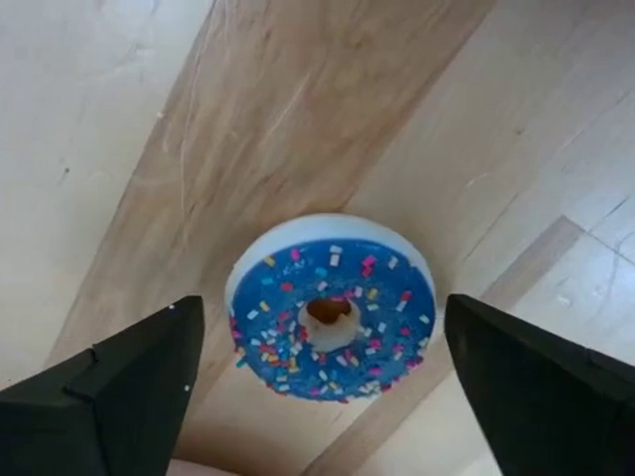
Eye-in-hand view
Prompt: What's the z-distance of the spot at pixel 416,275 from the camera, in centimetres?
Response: That's 9.5 cm.

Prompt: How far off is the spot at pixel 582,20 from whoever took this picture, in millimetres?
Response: It's roughly 83 mm from the lens.

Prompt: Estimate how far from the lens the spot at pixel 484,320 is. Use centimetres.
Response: 9.1 cm from the camera.

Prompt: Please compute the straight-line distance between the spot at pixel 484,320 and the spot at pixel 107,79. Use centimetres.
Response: I get 9.3 cm.

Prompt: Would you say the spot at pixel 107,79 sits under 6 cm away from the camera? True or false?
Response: False.

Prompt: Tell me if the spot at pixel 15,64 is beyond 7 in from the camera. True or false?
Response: False.

